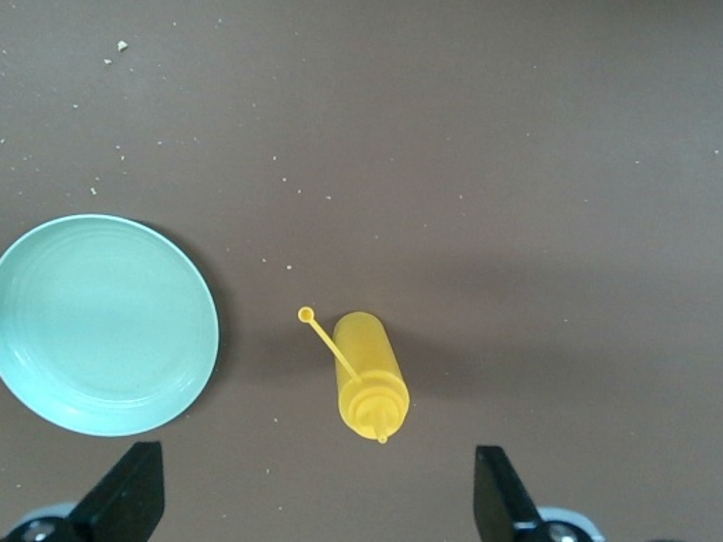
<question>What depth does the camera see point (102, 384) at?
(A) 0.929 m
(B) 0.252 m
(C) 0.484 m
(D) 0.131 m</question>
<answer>C</answer>
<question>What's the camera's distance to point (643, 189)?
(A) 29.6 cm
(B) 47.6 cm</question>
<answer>B</answer>
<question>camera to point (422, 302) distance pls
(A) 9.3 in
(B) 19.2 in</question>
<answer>B</answer>
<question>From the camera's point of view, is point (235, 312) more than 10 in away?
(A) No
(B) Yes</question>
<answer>B</answer>
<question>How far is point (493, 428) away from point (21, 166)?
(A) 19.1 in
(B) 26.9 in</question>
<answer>A</answer>
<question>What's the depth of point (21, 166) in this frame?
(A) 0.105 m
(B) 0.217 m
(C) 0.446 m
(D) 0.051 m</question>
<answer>C</answer>
